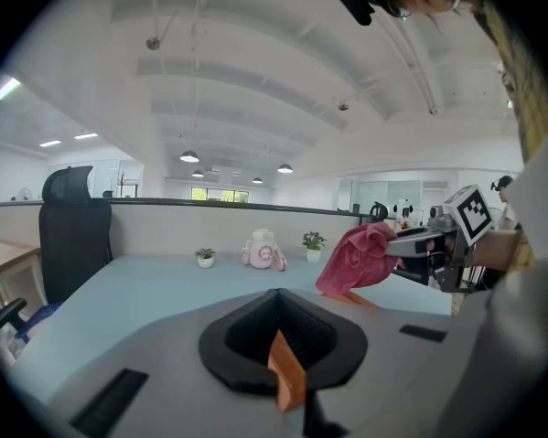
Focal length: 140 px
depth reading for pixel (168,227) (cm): 54
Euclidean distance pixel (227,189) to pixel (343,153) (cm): 463
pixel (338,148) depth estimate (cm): 354
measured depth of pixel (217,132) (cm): 385
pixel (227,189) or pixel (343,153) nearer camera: pixel (343,153)
